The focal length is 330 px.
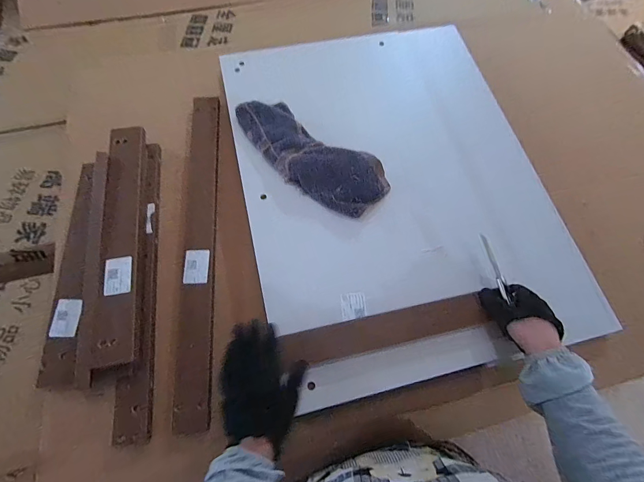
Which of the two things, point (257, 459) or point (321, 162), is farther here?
point (321, 162)

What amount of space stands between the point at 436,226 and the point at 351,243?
15.8cm

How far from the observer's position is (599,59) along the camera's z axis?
0.884 metres

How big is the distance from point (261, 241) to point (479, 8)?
3.409 feet

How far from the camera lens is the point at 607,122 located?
3.110 ft

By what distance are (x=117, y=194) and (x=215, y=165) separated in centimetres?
18.0

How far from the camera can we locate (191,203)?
2.039 feet

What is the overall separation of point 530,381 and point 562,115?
0.949m

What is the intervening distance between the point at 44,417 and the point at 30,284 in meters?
0.232

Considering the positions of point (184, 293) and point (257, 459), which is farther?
point (184, 293)

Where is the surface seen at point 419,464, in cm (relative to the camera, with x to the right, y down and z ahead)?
(10.2, 23.6, 34.8)

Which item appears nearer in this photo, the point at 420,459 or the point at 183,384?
the point at 420,459

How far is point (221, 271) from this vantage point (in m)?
0.590

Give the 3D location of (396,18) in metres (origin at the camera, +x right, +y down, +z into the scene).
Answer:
(0.201, -0.597, 0.886)

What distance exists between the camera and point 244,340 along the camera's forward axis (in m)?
0.460

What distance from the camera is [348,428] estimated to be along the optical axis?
0.493 m

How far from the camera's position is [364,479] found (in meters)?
0.301

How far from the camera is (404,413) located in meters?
0.522

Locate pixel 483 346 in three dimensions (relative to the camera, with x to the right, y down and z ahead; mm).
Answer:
(254, 165, 518)

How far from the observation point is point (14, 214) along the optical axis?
2.012 ft

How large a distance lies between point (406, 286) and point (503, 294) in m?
0.144
